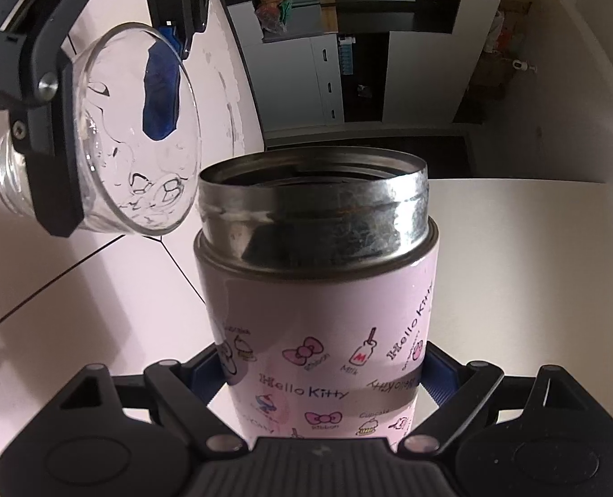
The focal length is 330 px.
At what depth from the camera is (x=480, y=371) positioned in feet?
0.277

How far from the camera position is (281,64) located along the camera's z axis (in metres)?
2.146

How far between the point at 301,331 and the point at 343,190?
3.3cm

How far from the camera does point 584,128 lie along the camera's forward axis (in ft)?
4.560

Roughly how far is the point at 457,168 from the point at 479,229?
1826 millimetres

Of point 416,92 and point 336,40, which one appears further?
point 416,92

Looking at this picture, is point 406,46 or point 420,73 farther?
point 420,73

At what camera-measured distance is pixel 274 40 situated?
1.929 metres

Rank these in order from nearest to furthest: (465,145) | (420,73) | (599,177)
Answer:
(599,177) < (420,73) < (465,145)

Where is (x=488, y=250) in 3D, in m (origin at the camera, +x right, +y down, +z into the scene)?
(0.760, 0.002, 1.276)

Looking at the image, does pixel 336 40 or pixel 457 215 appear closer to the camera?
pixel 457 215

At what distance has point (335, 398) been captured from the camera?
0.086 m

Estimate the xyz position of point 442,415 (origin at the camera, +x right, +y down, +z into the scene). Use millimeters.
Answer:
(30, 37, 64)

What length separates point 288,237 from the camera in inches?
2.77

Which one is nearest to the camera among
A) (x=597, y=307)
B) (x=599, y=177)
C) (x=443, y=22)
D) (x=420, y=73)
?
(x=597, y=307)

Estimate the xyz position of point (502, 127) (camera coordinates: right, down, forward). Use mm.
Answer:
(1684, -1081, 2442)

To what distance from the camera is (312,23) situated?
1.902 m

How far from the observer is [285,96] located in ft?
8.159

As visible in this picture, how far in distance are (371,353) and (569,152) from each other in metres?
2.359

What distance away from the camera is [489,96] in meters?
2.366

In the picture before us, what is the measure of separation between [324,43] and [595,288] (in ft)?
7.104

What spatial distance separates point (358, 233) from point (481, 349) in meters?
1.382
